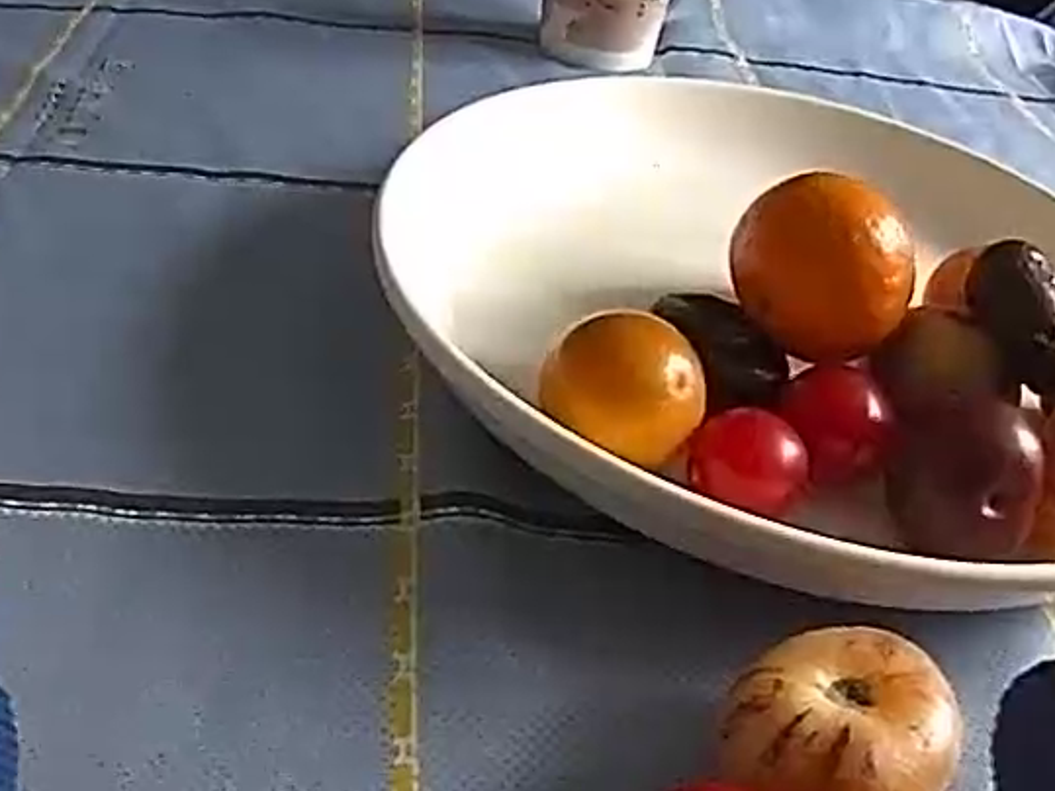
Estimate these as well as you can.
**I need the width of the orange at <828, 267>. Measure in mm.**
roughly 46 millimeters

**Tell me how far into the scene the round tan fruit at <838, 727> sits, measured from the camera. Measure in mm.**
roughly 196 millimeters

**Determine whether the white bowl or the orange at <828, 267> is closer to the camera.**
the orange

